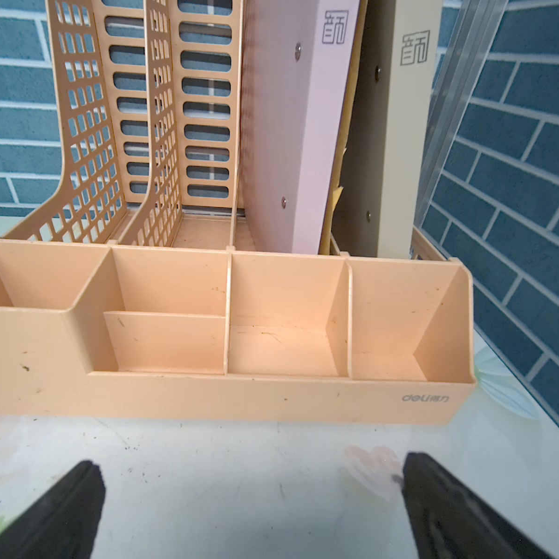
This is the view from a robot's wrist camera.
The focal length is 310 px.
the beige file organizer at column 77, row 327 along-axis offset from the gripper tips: 84 mm.
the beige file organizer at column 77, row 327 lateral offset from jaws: Left 93 mm.
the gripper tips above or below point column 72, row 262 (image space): Below.
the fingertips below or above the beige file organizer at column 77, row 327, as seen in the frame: Below.
